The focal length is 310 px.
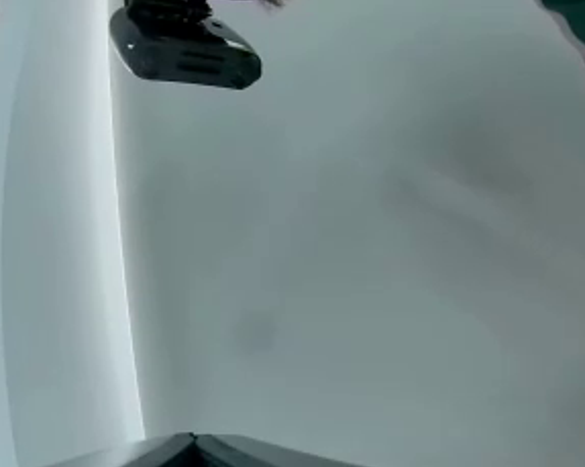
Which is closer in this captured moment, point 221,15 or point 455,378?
point 455,378

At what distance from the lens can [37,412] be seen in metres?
0.190

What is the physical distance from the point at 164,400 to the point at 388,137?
37.8 cm

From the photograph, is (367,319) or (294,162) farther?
(294,162)

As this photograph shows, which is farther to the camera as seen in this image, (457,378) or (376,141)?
(376,141)

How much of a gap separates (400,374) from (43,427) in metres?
0.345

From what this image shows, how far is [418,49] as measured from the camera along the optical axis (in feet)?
1.122

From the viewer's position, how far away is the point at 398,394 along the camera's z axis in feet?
0.860

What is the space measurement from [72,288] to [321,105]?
351 mm

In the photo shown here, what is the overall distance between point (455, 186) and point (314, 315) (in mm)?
179

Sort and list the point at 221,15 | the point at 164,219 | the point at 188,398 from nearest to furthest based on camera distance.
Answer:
the point at 188,398
the point at 164,219
the point at 221,15

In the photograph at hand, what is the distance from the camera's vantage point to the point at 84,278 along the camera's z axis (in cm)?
30.3

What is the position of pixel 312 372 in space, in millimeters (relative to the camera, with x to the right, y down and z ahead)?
(24, 130, 281)

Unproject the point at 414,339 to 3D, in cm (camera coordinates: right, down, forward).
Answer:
(11.3, 9.0, 27.3)

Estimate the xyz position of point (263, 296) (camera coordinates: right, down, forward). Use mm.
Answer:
(-27, 64, 310)

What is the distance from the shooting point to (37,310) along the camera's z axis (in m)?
0.232

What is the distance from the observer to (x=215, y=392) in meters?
0.293

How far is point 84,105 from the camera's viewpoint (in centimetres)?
40.0

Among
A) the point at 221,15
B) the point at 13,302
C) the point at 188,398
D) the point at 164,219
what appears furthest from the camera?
the point at 221,15

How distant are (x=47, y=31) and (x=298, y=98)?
431 millimetres

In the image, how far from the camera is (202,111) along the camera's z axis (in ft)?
1.288

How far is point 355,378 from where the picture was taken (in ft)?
0.894

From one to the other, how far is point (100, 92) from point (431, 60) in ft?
1.587
